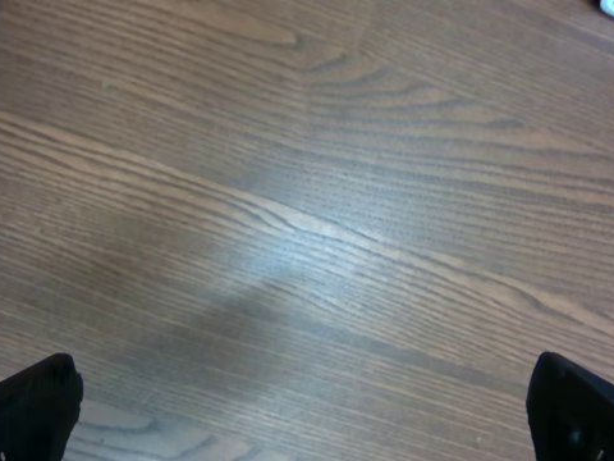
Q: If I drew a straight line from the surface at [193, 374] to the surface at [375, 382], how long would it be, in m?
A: 0.126m.
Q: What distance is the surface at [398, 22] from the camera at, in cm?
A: 31.9cm.
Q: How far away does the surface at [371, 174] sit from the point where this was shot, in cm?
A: 30.5cm.
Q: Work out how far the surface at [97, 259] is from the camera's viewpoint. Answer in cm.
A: 26.6cm.
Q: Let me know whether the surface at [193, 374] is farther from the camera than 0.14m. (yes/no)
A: Yes.
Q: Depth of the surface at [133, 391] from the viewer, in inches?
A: 10.4in.
